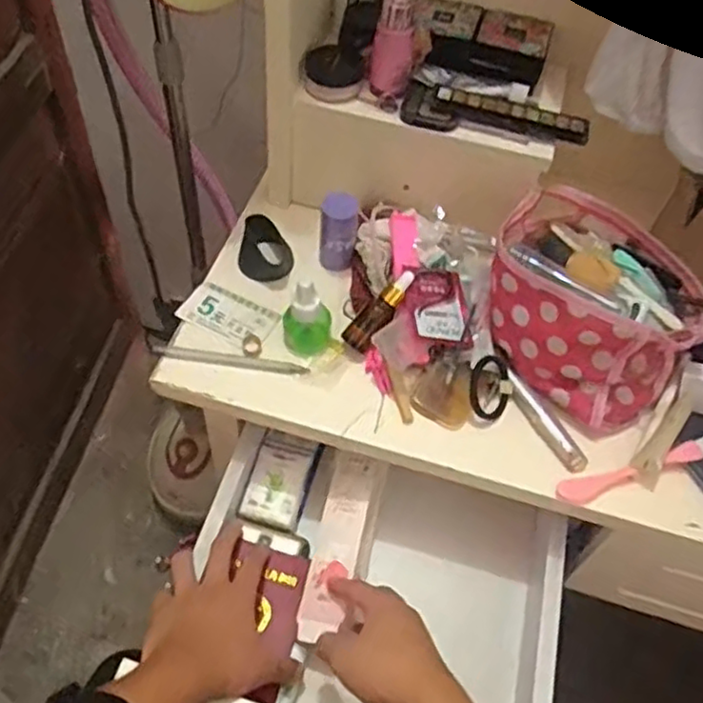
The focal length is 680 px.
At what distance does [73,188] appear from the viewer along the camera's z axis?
3.495ft

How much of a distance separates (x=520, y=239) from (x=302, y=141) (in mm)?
250

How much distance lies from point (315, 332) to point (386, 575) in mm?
243

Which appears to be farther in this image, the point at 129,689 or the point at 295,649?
the point at 295,649

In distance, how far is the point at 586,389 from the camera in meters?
0.58

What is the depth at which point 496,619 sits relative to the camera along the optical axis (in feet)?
2.13

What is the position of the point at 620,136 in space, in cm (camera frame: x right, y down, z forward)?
(37.2, -29.7, 94.6)

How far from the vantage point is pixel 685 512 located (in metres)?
0.56

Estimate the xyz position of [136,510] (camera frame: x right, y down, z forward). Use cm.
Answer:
(-38.6, 28.4, 122.6)

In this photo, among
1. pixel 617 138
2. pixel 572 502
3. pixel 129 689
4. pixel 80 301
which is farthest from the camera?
pixel 80 301

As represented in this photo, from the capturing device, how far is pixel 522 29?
0.64m

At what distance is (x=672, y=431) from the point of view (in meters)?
0.58

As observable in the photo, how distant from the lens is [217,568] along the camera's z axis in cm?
58.9

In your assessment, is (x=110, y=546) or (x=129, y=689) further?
(x=110, y=546)

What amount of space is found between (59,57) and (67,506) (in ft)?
2.57

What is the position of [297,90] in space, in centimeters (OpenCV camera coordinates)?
(-5.0, -24.4, 62.8)

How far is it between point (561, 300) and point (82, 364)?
0.96 meters

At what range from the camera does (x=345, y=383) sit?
1.999 feet

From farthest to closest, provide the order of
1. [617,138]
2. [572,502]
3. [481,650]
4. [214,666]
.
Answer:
[617,138] → [481,650] → [572,502] → [214,666]

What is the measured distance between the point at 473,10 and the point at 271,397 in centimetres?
42.1

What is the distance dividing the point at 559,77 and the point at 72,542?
1.08 m

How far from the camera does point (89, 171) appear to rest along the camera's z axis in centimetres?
107.9

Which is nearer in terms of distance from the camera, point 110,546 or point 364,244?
point 364,244
